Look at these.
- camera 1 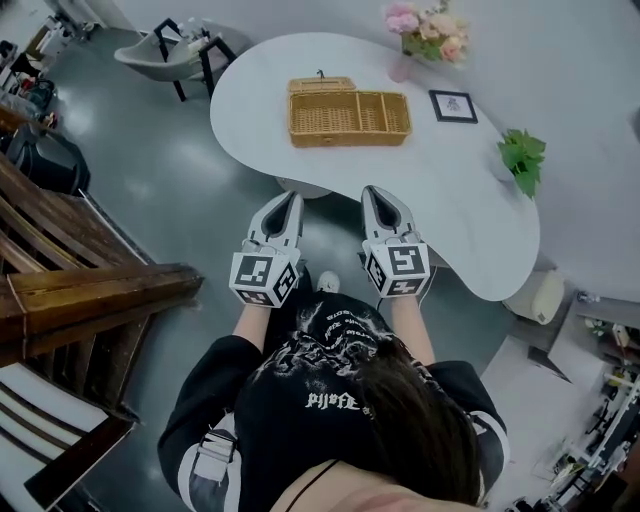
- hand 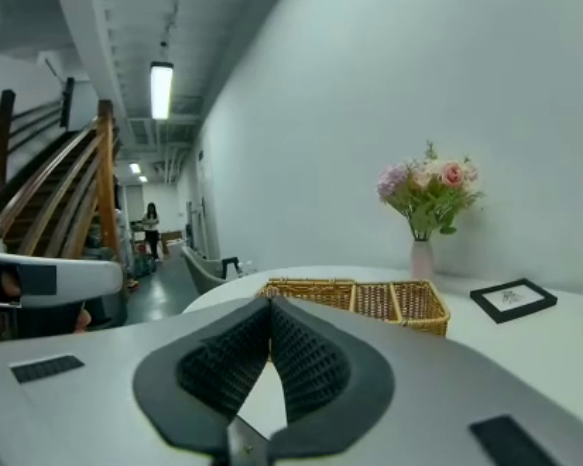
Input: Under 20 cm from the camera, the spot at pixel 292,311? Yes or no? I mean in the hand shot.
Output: yes
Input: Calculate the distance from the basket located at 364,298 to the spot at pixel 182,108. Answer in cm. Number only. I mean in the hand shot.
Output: 363.7
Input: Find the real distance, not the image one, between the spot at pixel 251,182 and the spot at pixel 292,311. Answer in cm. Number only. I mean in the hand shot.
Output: 154.0
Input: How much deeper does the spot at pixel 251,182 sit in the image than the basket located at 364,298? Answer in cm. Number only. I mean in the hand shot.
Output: 115.3
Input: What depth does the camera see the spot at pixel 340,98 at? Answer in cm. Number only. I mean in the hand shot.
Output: 72.0
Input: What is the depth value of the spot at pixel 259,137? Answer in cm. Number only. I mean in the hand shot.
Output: 134.4
